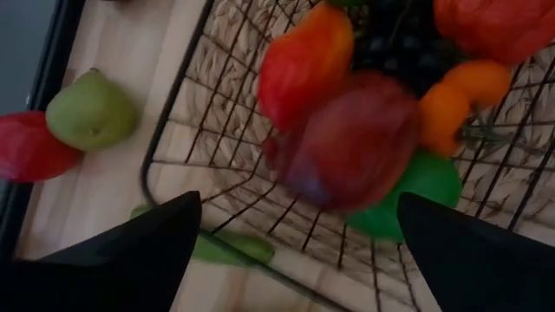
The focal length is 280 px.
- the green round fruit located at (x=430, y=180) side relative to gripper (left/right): Right.
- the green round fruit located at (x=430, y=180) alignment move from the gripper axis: Right 4 in; down 1 in.
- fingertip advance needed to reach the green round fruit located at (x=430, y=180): 3 in.
